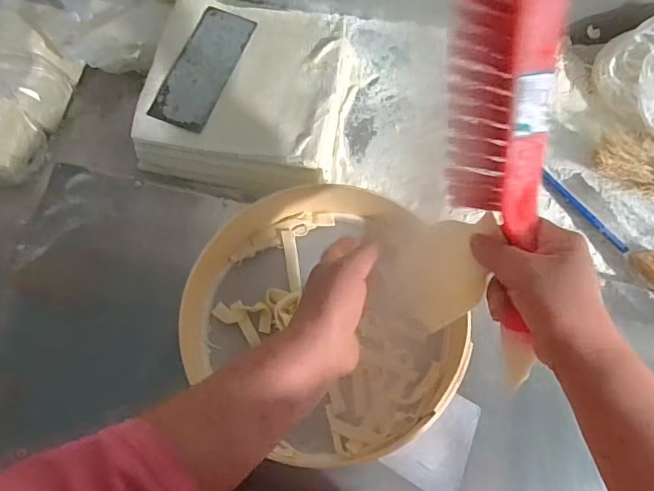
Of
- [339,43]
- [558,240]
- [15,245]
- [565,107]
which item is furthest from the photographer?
[565,107]

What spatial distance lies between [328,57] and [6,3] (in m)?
0.443

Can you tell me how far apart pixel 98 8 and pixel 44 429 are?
21.01 inches

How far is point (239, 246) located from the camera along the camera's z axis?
1.857 feet

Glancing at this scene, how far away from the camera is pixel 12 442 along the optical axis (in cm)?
50.4

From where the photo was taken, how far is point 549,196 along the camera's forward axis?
2.138 feet

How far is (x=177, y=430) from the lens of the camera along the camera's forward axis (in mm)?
299

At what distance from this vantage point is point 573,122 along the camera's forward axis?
0.703m

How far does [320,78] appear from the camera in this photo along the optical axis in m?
0.624

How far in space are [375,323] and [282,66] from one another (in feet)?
1.195

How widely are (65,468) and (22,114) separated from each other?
524mm

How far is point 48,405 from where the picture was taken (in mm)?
526

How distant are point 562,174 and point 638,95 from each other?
14.9cm

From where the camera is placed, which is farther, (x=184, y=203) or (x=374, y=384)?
(x=184, y=203)

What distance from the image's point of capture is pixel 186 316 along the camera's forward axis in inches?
18.90

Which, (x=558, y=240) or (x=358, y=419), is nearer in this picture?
(x=558, y=240)

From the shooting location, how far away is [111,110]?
0.703 m

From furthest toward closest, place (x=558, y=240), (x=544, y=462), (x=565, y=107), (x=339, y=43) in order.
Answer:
(x=565, y=107) → (x=339, y=43) → (x=544, y=462) → (x=558, y=240)

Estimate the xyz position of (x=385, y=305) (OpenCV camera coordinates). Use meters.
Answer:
(0.069, 0.070, 0.544)

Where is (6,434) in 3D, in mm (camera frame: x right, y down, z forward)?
(-341, 201, 506)

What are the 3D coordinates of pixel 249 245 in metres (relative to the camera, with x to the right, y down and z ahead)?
(-0.095, -0.001, 0.573)

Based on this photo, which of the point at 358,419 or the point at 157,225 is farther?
the point at 157,225

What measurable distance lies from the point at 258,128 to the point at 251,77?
0.084 meters
